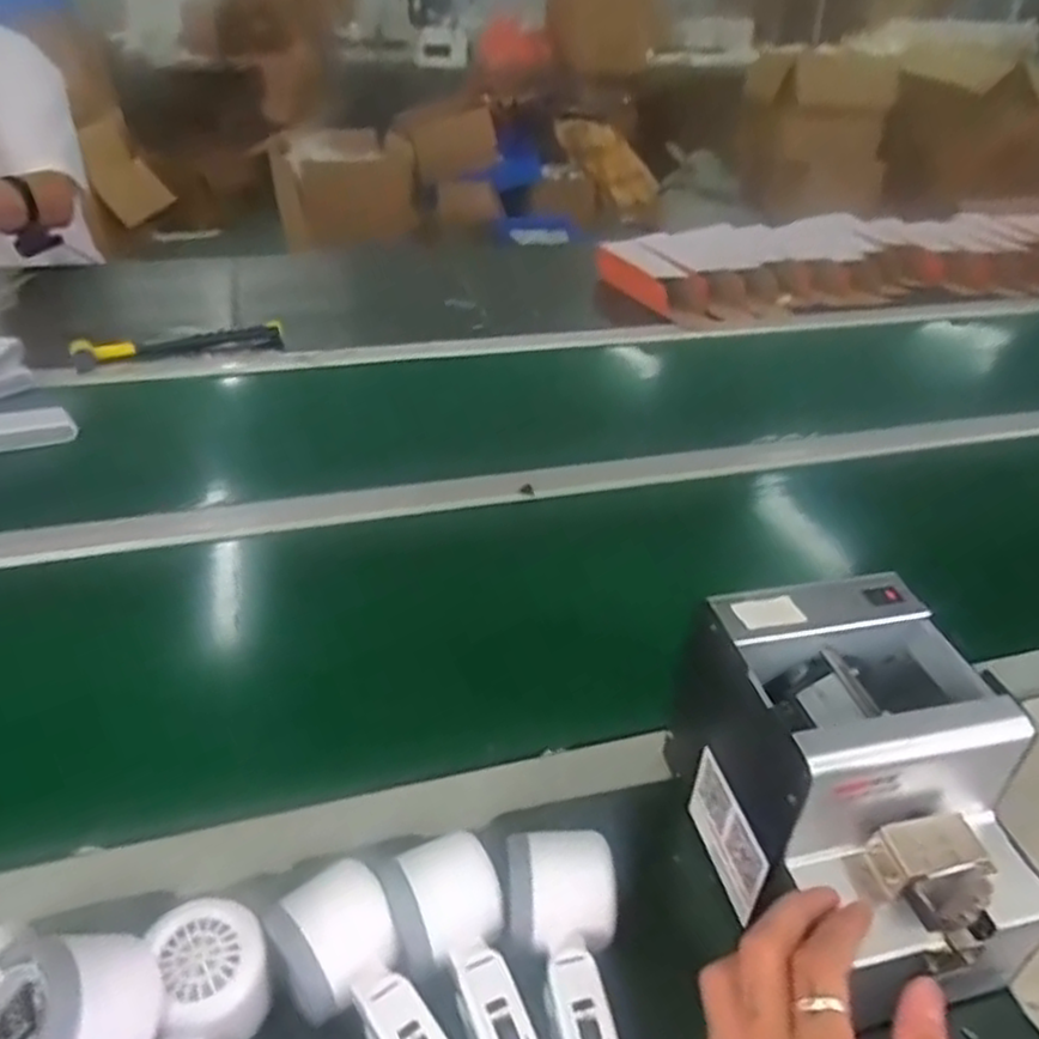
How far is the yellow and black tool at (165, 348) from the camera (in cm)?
103.0
